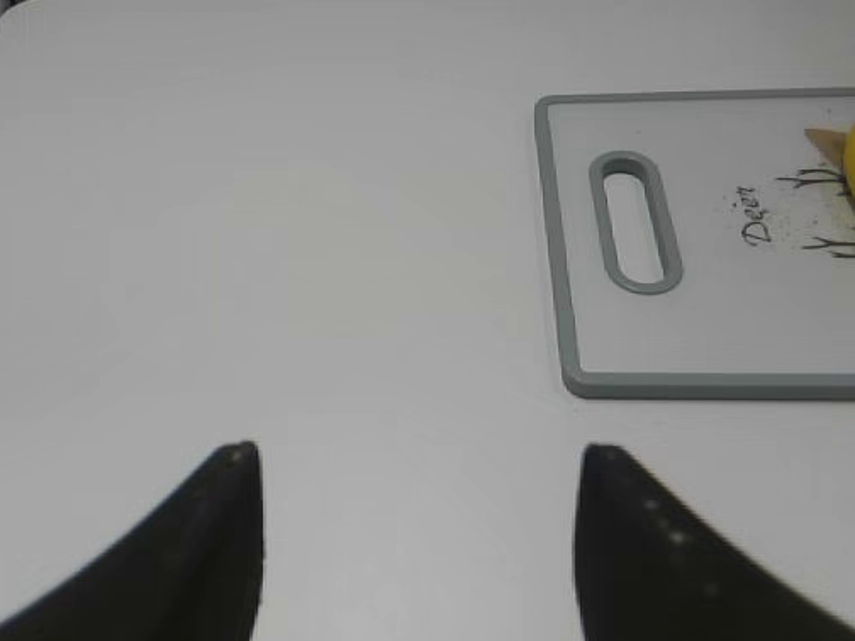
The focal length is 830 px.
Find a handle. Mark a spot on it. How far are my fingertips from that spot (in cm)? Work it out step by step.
Where the fingertips would meet: at (418, 511), depth ≈ 12.0 cm
Handle: at (631, 165), depth ≈ 49.9 cm
Forward = object depth - fingertip depth = 49.9 - 12.0 = 37.9 cm
Right of the fingertips ≈ 13.5 cm
Down from the fingertips ≈ -10.5 cm
Total distance = sqrt(forward^2 + right^2 + down^2) = sqrt(37.9^2 + 13.5^2 + (-10.5)^2) = 41.6 cm
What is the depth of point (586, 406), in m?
0.397
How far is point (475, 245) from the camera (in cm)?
46.8
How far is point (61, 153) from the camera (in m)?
0.542
